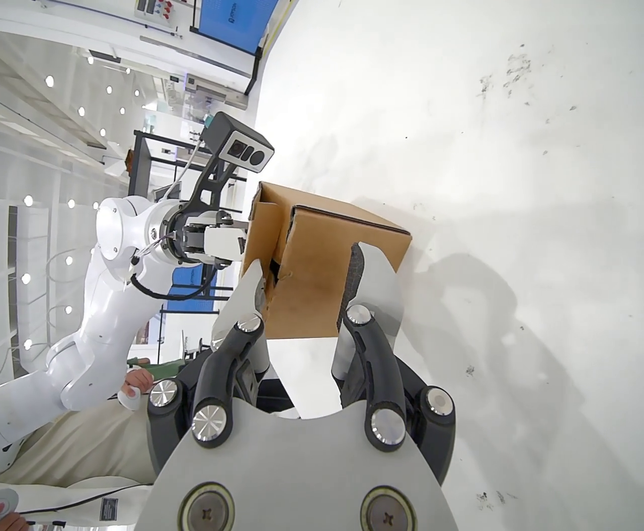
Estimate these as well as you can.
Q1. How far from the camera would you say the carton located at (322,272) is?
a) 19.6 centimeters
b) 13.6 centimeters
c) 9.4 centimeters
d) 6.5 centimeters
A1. b) 13.6 centimeters

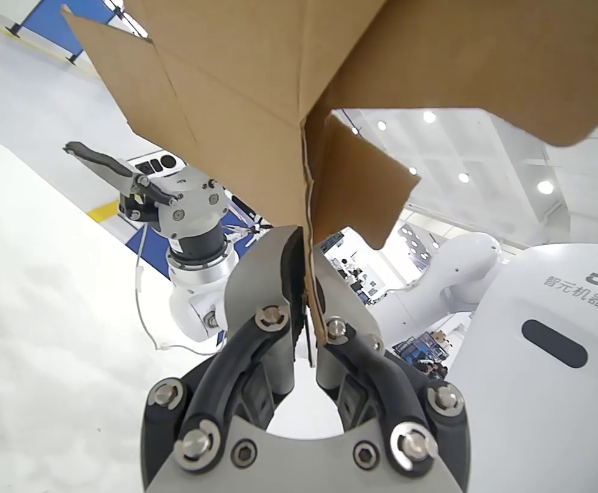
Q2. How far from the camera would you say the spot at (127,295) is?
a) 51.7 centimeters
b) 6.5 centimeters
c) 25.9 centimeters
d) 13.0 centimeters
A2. a) 51.7 centimeters

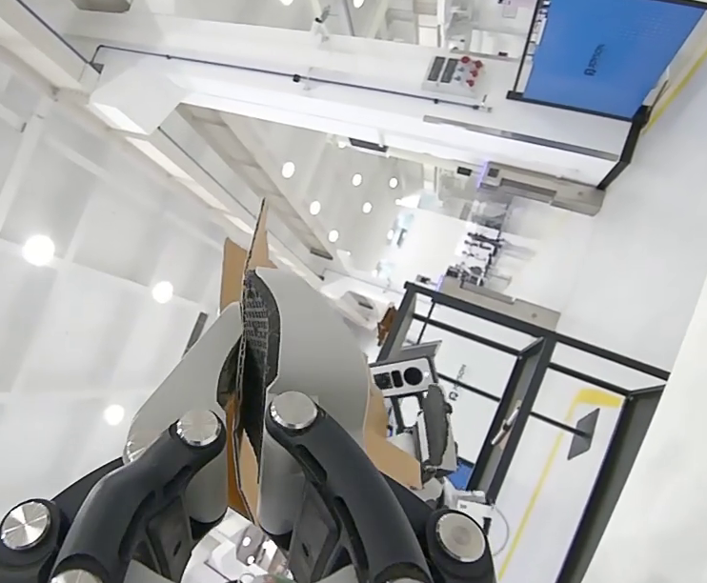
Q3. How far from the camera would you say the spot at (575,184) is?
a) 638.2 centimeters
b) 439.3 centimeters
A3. b) 439.3 centimeters

